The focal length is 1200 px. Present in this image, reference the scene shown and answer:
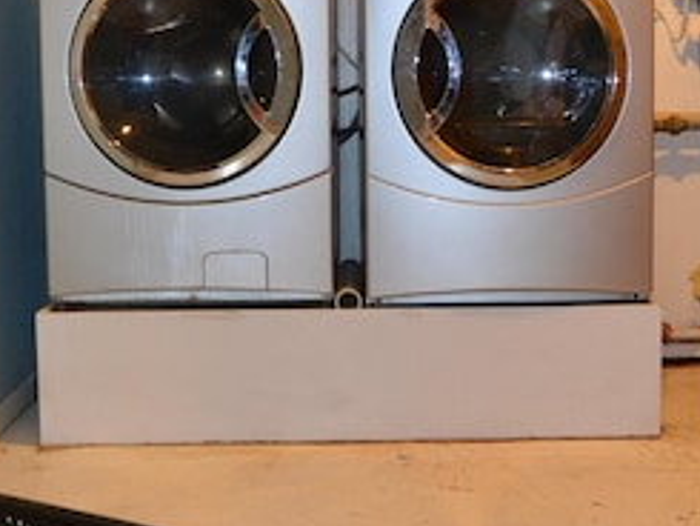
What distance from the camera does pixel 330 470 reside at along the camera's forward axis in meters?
2.41

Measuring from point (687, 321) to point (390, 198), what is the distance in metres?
1.21

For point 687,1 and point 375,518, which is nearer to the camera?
point 375,518

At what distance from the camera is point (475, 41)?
2636mm

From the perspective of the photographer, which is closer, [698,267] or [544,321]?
[544,321]

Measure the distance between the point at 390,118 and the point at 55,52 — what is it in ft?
2.37

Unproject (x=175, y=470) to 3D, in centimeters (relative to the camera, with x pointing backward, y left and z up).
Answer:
(-243, 35, -41)

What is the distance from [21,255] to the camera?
294 centimetres

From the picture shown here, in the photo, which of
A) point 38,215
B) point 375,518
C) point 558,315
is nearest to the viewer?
point 375,518

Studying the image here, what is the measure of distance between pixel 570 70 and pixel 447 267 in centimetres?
53

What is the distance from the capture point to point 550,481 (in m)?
2.32

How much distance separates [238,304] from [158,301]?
0.17m

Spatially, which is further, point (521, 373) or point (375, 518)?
point (521, 373)

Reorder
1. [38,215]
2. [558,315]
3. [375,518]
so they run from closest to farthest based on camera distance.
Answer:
[375,518]
[558,315]
[38,215]

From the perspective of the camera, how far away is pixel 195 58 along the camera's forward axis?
2.67m

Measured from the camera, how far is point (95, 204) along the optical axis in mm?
2589

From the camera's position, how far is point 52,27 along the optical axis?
2.54 meters

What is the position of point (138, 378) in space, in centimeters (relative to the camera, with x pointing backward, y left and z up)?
(-257, 45, -24)

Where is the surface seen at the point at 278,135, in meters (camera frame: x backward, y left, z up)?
(-2.57, 0.15, 0.27)

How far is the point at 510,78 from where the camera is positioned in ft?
8.74

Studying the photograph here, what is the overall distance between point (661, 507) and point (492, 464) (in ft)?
1.22

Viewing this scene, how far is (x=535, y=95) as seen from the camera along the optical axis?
2.68 metres

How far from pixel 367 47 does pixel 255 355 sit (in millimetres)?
702
